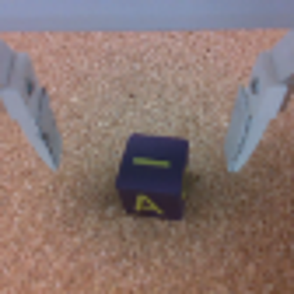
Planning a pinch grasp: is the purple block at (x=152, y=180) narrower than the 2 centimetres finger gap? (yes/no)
No.
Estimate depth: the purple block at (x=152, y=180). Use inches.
Approx. 7.4 inches.
